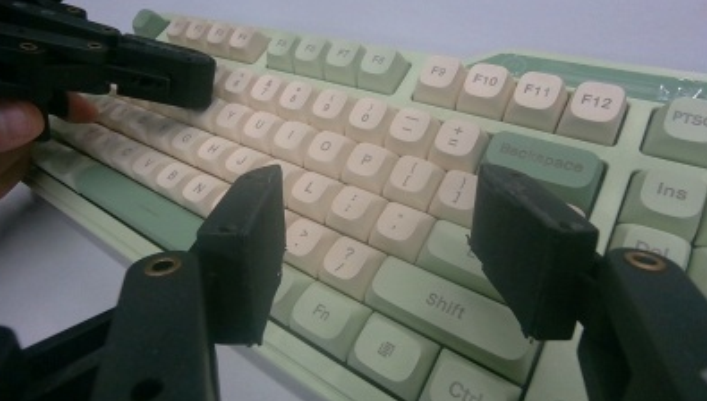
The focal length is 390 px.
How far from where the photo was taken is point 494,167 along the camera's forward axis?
0.096 m

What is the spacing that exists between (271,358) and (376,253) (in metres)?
0.048

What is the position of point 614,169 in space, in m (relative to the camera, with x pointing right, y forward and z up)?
(0.083, 0.123, 0.010)

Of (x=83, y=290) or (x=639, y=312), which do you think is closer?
(x=639, y=312)

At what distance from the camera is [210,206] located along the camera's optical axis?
157 mm

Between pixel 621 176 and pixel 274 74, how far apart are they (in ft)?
0.508

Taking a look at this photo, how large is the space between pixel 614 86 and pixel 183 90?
0.173 meters

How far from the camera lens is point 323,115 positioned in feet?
0.535

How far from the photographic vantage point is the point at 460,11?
0.236 meters

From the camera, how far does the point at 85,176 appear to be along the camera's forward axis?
0.626ft

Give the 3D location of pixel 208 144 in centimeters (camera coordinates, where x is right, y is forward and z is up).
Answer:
(-6.6, 17.7, 2.6)

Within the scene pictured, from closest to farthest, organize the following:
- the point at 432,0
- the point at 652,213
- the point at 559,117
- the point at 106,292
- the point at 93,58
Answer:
the point at 652,213 → the point at 559,117 → the point at 93,58 → the point at 106,292 → the point at 432,0

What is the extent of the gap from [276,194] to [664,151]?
11.8 cm

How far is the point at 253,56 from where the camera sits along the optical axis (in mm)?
206

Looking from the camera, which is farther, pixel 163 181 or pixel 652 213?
pixel 163 181

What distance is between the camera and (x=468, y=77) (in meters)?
0.148

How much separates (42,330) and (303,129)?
0.155 meters

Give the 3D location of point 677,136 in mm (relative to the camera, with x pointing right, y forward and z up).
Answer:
(97, 116, 19)

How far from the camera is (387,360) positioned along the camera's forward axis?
0.109m

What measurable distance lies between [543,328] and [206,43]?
221mm

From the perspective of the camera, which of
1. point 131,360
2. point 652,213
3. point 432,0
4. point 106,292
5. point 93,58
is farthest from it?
point 432,0

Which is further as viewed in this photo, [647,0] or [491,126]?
[647,0]

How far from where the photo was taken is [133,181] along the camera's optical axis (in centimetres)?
18.4
